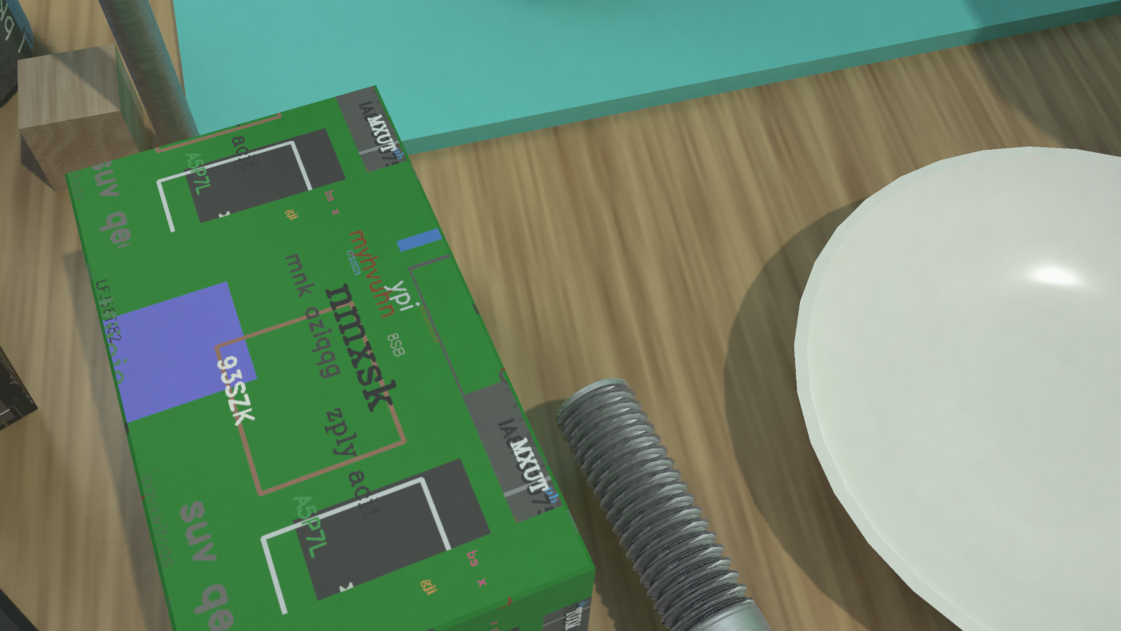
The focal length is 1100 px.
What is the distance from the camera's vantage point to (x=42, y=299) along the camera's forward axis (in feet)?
0.985

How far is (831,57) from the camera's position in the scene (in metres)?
0.346

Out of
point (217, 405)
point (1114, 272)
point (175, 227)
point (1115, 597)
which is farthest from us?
point (1114, 272)

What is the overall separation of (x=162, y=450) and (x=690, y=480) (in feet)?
0.420

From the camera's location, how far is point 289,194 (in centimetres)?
23.7

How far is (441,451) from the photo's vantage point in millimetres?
205

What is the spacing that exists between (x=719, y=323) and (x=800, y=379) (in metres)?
0.048

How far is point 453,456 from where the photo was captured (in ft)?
0.672

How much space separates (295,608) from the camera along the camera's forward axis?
0.189 meters

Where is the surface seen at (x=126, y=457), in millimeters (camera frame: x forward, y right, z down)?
(275, -108, 35)

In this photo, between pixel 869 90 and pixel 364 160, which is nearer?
pixel 364 160

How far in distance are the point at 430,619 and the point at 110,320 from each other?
0.090 meters

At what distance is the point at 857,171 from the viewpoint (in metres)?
0.329

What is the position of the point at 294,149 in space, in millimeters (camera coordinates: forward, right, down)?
(244, -59, -37)

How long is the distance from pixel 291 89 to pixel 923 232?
7.42 inches

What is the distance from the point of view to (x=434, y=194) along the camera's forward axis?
1.056 feet

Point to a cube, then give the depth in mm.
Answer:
[78,110], 302 mm

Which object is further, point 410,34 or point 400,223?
point 410,34
